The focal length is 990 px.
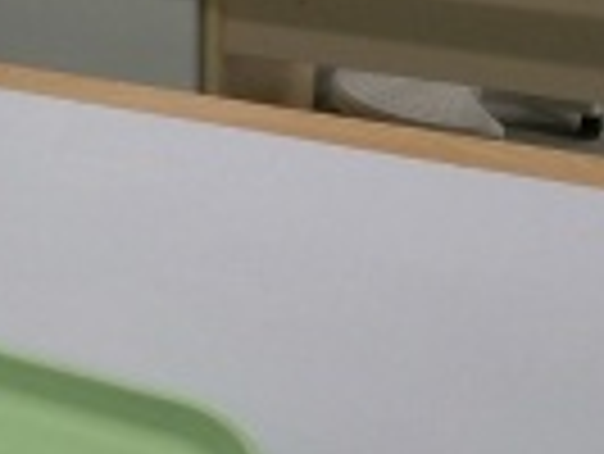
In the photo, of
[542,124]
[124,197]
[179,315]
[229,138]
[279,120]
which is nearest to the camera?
[179,315]

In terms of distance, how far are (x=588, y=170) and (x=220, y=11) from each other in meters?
1.098

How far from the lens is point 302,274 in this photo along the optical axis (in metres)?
0.360

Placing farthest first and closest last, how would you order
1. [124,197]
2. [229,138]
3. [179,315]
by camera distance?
[229,138] > [124,197] > [179,315]

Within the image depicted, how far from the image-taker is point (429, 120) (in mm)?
1823

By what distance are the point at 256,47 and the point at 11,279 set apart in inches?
48.39

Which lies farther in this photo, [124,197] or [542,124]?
[542,124]

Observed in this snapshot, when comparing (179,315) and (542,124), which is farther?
(542,124)

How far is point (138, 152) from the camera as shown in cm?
45.2

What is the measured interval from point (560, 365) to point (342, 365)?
2.72 inches

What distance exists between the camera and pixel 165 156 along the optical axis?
45.0 centimetres

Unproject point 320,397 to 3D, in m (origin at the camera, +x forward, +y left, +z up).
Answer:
(0.295, -0.005, -0.049)

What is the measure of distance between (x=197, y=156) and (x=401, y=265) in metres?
0.126

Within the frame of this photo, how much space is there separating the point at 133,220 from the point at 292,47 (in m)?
1.160

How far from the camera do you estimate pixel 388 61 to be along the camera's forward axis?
147.4cm

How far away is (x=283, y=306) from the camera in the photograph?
340 mm

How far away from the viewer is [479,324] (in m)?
0.338

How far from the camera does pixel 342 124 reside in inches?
20.98

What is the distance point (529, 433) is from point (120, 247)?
0.164 metres

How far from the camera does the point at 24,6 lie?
5.260 feet

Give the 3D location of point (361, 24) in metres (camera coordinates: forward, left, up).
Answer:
(1.464, -0.087, 0.304)

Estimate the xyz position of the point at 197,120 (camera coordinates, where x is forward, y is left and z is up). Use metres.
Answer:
(0.536, 0.058, 0.059)
